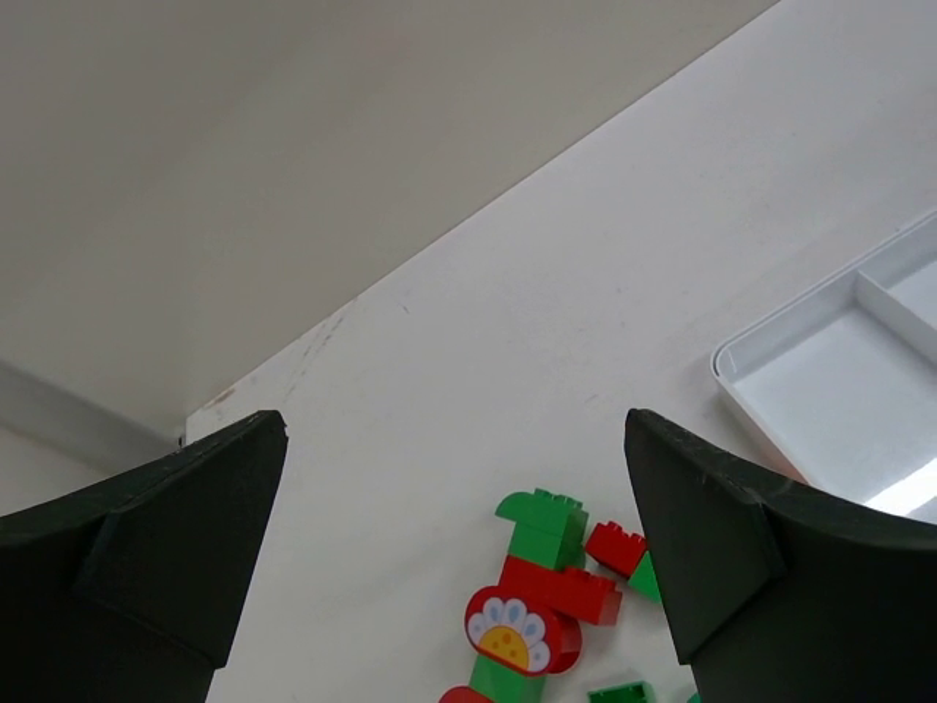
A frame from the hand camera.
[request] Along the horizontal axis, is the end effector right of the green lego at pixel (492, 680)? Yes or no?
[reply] No.
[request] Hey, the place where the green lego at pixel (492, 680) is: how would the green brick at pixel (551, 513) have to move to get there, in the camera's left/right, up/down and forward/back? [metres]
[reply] 0.035 meters to the left, 0.088 meters down and 0.019 meters back.
